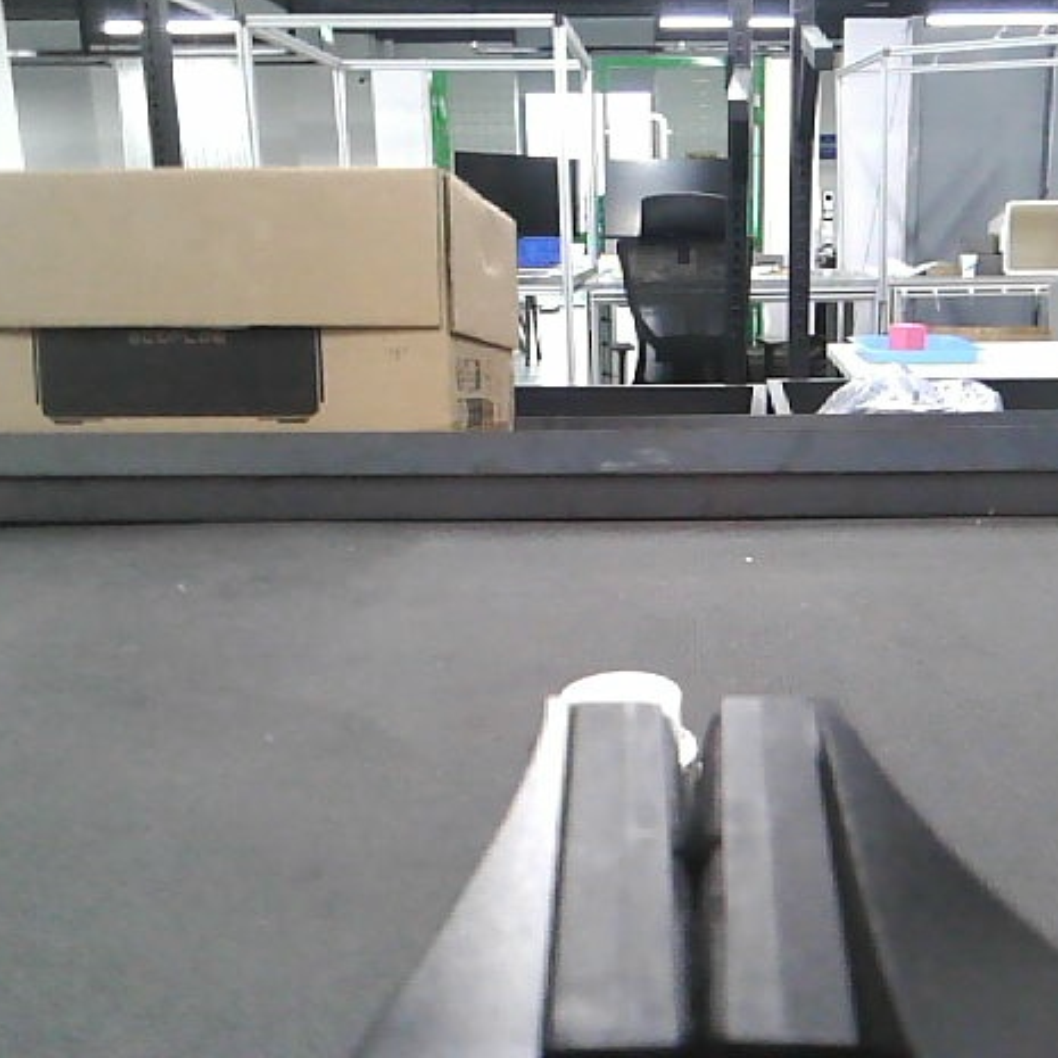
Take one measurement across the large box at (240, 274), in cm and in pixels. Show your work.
Actual size ≈ 21.6 cm
Edge pixels: (240, 171), (240, 428)
Apparent size = 428 − 171 = 257 px
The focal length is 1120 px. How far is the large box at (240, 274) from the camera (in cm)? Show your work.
Distance from the camera = focal length × actual size ÷ apparent size = 1120 × 21.6 ÷ 257 = 94.1 cm
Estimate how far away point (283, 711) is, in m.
0.603
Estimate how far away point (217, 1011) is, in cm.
37.2
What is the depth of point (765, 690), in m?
0.619
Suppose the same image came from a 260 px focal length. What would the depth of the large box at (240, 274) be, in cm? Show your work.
Distance from the camera = focal length × actual size ÷ apparent size = 260 × 21.6 ÷ 257 = 21.9 cm
